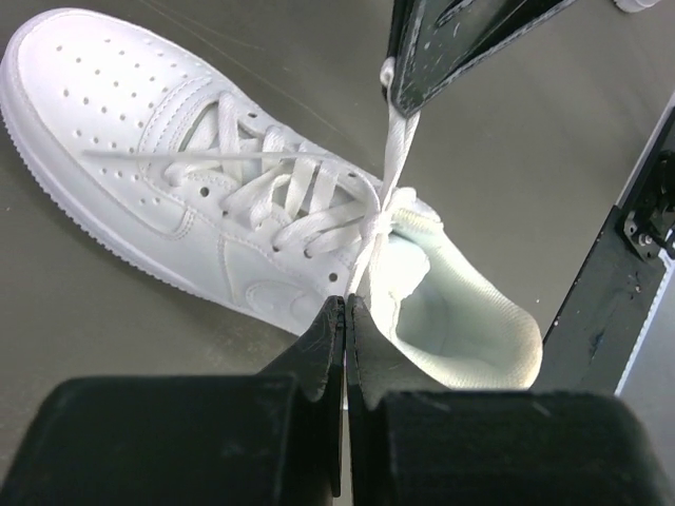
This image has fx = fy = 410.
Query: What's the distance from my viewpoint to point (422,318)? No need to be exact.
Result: About 27 cm
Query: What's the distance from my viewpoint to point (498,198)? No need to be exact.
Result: About 35 cm
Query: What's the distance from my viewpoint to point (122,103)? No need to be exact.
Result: About 17 cm
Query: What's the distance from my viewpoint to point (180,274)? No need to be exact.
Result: About 20 cm
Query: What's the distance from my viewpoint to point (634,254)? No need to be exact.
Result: About 44 cm
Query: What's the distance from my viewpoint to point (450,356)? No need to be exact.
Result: About 25 cm
